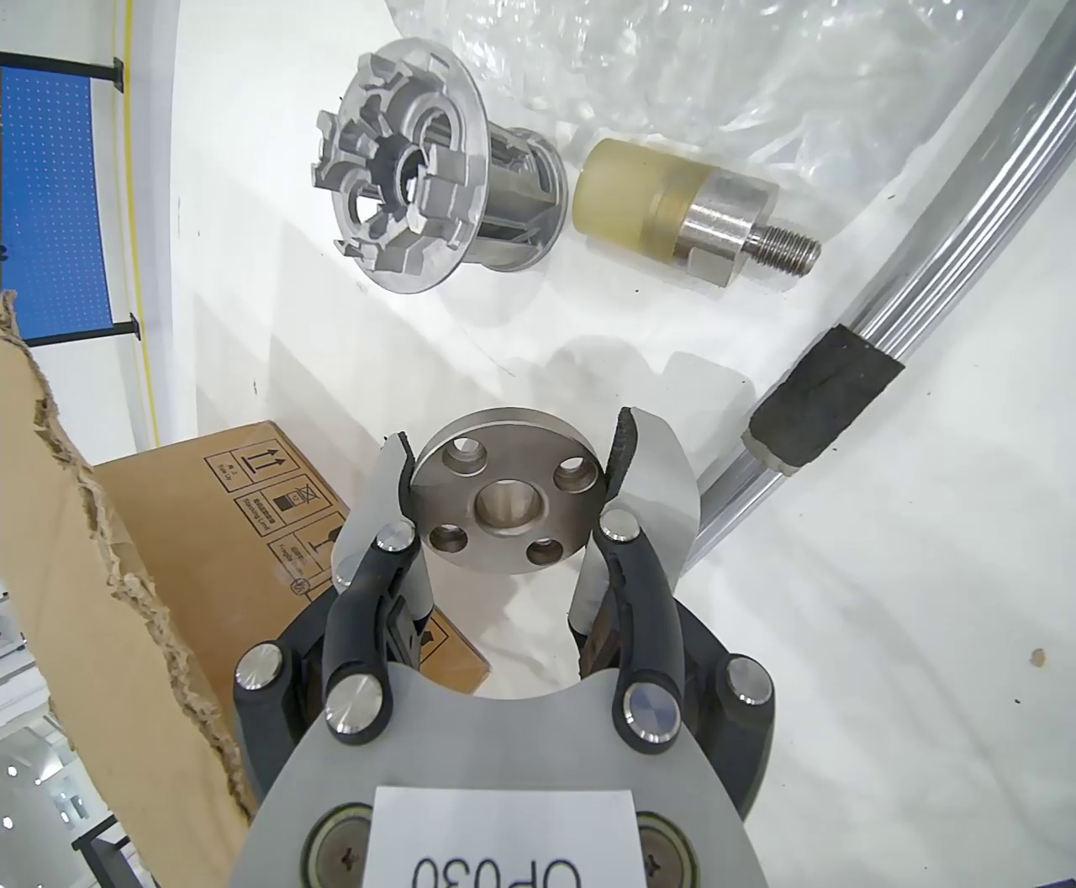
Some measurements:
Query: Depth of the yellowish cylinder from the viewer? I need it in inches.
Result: 4 inches or so.
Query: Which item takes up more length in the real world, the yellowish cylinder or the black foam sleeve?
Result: The yellowish cylinder is bigger in reality.
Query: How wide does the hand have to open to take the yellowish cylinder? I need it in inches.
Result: 1 inch, roughly.
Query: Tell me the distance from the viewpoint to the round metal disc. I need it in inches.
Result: Somewhere near 4 inches.
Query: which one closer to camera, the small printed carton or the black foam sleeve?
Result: It's the black foam sleeve.
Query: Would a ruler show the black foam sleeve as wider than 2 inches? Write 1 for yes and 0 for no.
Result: 0
